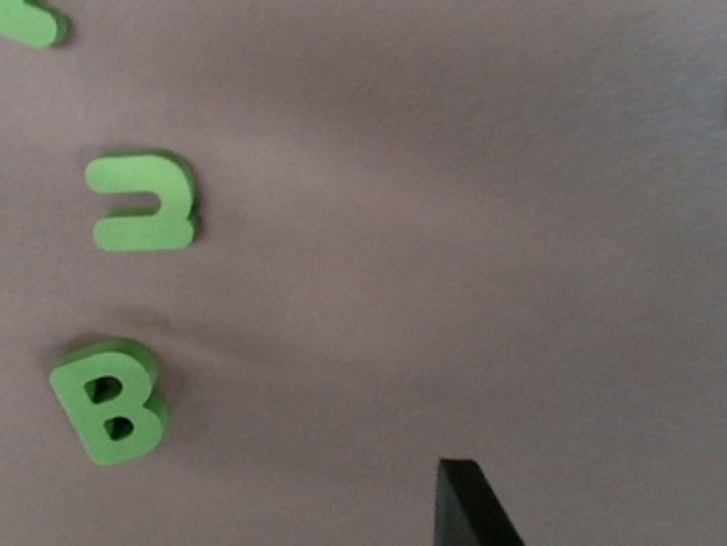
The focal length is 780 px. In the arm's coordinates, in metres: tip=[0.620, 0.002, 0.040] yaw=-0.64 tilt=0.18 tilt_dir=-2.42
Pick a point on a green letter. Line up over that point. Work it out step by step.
Green letter: at (105, 378)
Where the gripper would land: (223, 397)
Gap right in the picture ≈ -0.030 m
Gap up in the picture ≈ 0.005 m
Picture right, in the arm's axes = (cos(yaw), sin(yaw)) = (cos(-0.64), sin(-0.64)) = (0.802, -0.597)
Picture up, in the arm's axes = (-sin(yaw), cos(yaw)) = (0.597, 0.802)
Move = gap right × picture right + gap up × picture up = -0.030 × (0.802, -0.597) + 0.005 × (0.597, 0.802) = (-0.021, 0.022) m
Goal = tip + move = (0.620, 0.002) + (-0.021, 0.022) = (0.599, 0.024) m
Length of the move = √((-0.021)² + 0.022²) = 0.030 m
Lined up already (within 0.02 m)? 0.030 ≥ 0.02, so no
